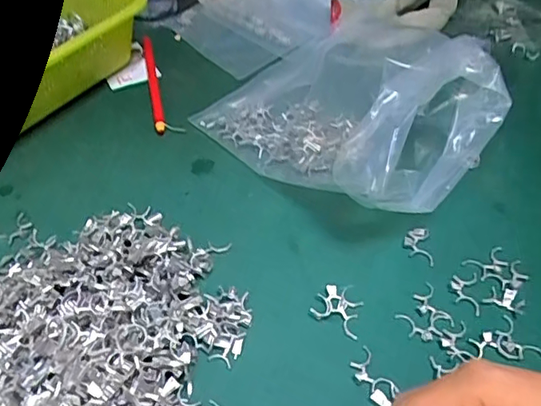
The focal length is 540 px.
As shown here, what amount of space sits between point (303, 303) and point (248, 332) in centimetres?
4.4

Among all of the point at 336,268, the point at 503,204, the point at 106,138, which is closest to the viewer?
the point at 336,268

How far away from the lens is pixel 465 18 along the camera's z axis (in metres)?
0.707

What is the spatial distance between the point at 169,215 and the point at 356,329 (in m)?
0.170

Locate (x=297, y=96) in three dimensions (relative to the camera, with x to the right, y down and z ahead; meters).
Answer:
(0.026, -0.102, 0.513)

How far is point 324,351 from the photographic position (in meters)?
0.346

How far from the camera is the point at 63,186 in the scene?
450 mm

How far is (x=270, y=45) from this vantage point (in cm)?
61.2

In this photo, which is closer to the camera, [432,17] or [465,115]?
[465,115]

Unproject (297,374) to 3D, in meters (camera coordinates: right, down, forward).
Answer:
(0.017, 0.107, 0.336)

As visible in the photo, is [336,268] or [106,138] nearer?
[336,268]

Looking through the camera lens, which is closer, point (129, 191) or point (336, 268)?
point (336, 268)

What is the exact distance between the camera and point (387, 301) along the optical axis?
0.370 m

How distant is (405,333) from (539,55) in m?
0.404

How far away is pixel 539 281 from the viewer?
378mm

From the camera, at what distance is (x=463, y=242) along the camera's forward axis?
403 mm

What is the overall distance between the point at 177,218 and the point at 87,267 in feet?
0.276

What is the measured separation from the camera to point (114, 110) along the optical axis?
1.723 ft

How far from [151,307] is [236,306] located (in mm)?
58

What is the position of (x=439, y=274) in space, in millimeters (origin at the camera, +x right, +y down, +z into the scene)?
(121, 51, 387)

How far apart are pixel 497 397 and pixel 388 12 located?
49.9cm

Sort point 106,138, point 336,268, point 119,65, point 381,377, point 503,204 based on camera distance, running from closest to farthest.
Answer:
point 381,377
point 336,268
point 503,204
point 106,138
point 119,65

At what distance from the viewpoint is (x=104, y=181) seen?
455mm
